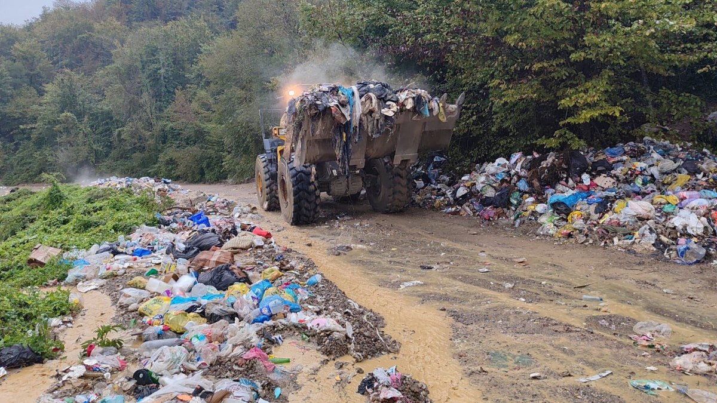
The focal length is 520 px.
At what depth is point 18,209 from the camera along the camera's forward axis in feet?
49.8

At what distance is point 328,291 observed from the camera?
20.4 ft

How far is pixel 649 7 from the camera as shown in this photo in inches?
318

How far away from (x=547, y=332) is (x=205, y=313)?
333cm

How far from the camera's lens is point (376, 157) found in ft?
32.0

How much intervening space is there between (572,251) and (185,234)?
20.9ft

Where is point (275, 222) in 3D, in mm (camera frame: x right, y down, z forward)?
(-1687, 435, 10500)

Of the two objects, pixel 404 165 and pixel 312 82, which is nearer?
pixel 404 165

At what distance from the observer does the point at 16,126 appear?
130ft

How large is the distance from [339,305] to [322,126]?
3575mm

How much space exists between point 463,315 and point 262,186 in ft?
25.3

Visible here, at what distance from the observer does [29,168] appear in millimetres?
35781

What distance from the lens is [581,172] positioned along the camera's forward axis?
950cm

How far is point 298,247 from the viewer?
853 cm

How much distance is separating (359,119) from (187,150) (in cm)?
2125

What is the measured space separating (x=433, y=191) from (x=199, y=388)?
8.83 metres

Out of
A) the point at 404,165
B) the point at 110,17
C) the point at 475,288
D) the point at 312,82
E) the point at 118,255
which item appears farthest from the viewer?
the point at 110,17

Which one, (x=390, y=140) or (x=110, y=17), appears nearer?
(x=390, y=140)

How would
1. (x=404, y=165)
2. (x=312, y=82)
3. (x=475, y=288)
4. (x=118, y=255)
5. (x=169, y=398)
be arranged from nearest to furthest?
(x=169, y=398), (x=475, y=288), (x=118, y=255), (x=404, y=165), (x=312, y=82)

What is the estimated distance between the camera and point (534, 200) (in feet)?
31.0

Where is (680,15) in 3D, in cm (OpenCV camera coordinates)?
(509, -295, 820)

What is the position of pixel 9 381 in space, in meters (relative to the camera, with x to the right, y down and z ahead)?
(-2.82, 1.46, 4.19)

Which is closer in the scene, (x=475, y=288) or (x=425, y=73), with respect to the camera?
(x=475, y=288)
